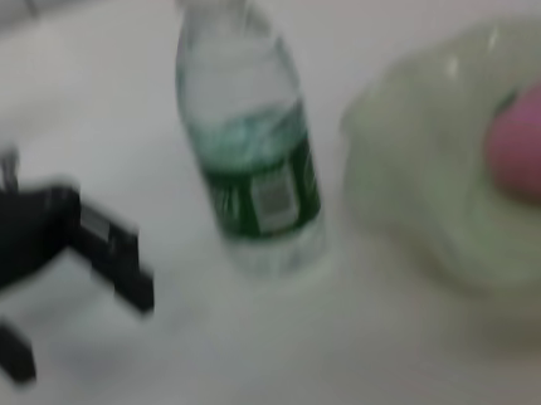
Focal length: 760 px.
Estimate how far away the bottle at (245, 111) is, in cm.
35.8
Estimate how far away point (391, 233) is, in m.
0.416
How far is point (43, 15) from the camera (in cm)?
80.2
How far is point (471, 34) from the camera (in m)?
0.443
